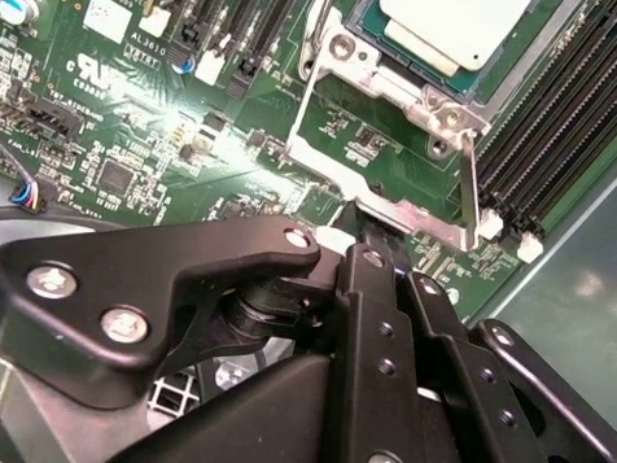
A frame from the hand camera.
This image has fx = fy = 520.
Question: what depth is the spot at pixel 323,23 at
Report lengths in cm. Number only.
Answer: 17.2

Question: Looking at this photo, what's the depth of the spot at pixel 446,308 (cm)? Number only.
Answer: 12.3

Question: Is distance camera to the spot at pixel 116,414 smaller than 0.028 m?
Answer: No.

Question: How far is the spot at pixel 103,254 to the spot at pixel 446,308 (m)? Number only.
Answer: 0.079

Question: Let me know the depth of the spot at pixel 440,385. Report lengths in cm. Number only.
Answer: 9.8

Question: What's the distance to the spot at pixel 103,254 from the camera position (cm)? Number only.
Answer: 8.3

